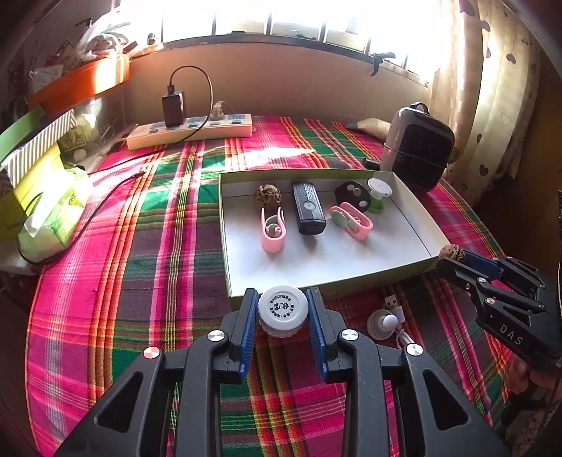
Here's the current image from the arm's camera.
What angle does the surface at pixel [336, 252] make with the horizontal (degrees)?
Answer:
around 0 degrees
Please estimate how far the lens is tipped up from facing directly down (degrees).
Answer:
around 44 degrees
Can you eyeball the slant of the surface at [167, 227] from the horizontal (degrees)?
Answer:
around 0 degrees
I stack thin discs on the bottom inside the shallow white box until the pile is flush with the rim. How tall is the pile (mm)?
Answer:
around 34 mm
